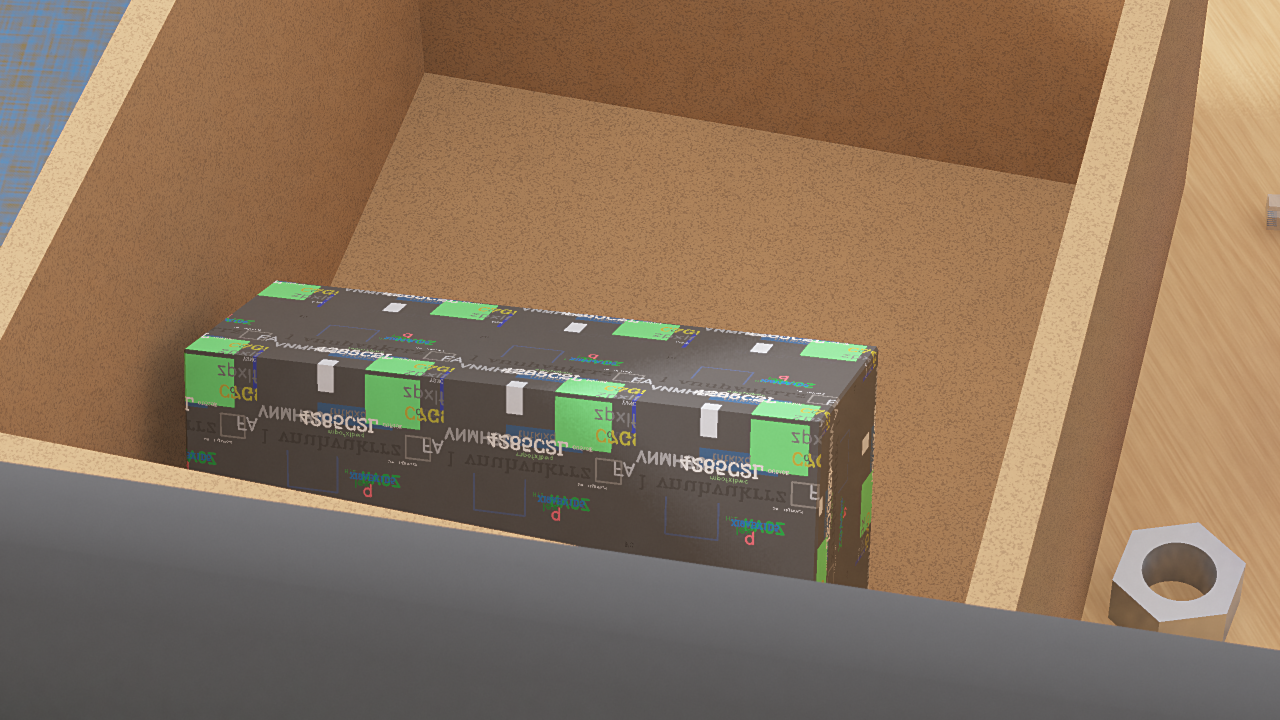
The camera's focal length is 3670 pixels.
how far away is the box at column 548, row 425 from the camera in this shot
[cm]
=> approx. 109 cm
So how far is the point at column 733, row 126 from the box at column 548, row 425 in cm?
=> approx. 30 cm
checking depth order, the point at column 20, row 186 or the point at column 733, row 126 nearer the camera?
=> the point at column 733, row 126
Guess how far the nut at column 1183, row 564 is from the lens. [cm]
=> approx. 121 cm
depth of the point at column 72, row 98
[cm]
=> approx. 261 cm
Give me the depth of the point at column 1206, row 585. [cm]
=> approx. 121 cm
Estimate, in the real 3D scene, the distance from the nut at column 1183, row 564 to the point at column 515, row 433. [cm]
=> approx. 25 cm
